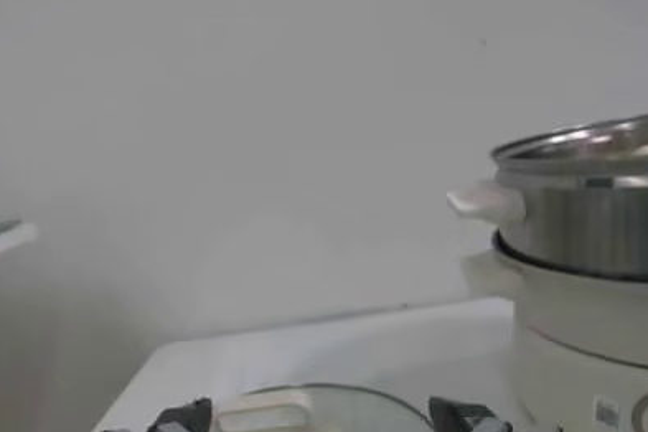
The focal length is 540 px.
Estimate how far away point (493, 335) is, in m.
0.624
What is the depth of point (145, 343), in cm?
80.4
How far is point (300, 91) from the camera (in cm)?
68.7
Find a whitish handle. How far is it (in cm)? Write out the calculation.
Location: (488, 201)
Edge pixels: (449, 203), (523, 203)
Size in pixels = 523 - 449 = 74 px
Actual size ≈ 5.3 cm
Depth = focal length * actual size / size in pixels = 540 * 5.3 / 74 = 38.7 cm
